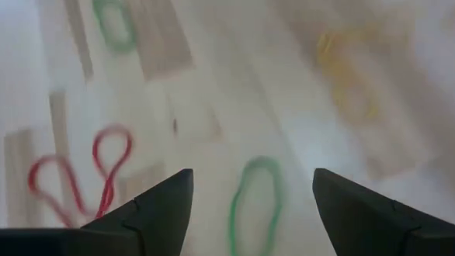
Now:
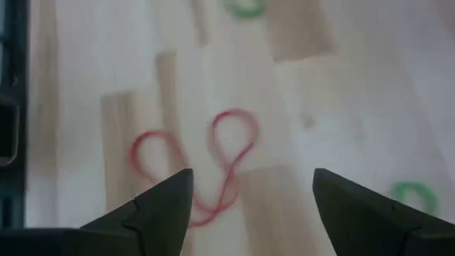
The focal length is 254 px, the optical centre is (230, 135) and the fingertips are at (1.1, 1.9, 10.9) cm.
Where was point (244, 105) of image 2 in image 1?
[121, 121]
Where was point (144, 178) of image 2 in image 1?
[41, 199]
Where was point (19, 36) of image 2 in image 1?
out of view
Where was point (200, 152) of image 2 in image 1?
[86, 168]
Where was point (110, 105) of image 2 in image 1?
[12, 143]
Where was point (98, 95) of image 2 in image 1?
[2, 134]
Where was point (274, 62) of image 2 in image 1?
[145, 81]
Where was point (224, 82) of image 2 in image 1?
[106, 105]
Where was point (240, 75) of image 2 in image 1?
[118, 97]
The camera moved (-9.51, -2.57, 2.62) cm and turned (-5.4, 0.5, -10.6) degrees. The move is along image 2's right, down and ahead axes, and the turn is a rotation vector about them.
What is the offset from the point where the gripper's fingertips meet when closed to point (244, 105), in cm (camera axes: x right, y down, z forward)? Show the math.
Match in image 1: (121, 121)
Lens distortion: small
With the camera's turn undone = (121, 121) rotated by (5.4, -0.5, 10.6) degrees = (124, 76)
Shift in x = 124 - 244 = -120 px
Pixels from centre = 124 - 230 = -106 px
Depth = (focal length × move right - pixels from centre × move ahead) / shift = (254 × (-9.51) - (-106) × 2.62) / (-120) = (-2415.54 - (-277.72)) / (-120) = -2137.82 / (-120) = 17.8 cm
Right of the camera = (x - centre x) × depth / focal length = (244 - 230) × 17.8 / 254 = 1.0 cm
Down from the camera = (y - centre y) × depth / focal length = (105 - 135) × 17.8 / 254 = -2.1 cm
From the fingertips = (right, down, depth) - fingertips = (1.0, -2.1, 17.8) - (1.1, 1.9, 10.9) = (-0.1, -4.0, 6.9) cm
Between the fingers? no
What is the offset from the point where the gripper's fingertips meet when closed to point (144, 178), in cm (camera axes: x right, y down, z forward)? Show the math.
Match in image 1: (41, 199)
Lens distortion: small
With the camera's turn undone = (41, 199) rotated by (5.4, -0.5, 10.6) degrees = (34, 139)
Shift in x = 34 - 144 = -110 px
Pixels from centre = 34 - 230 = -196 px
Depth = (focal length × move right - pixels from centre × move ahead) / shift = (254 × (-9.51) - (-196) × 2.62) / (-110) = (-2415.54 - (-513.52)) / (-110) = -1902.02 / (-110) = 17.3 cm
Right of the camera = (x - centre x) × depth / focal length = (144 - 230) × 17.3 / 254 = -5.9 cm
Down from the camera = (y - centre y) × depth / focal length = (178 - 135) × 17.3 / 254 = 2.9 cm
From the fingertips = (right, down, depth) - fingertips = (-5.9, 2.9, 17.3) - (1.1, 1.9, 10.9) = (-7.0, 1.0, 6.4) cm
Between the fingers? no
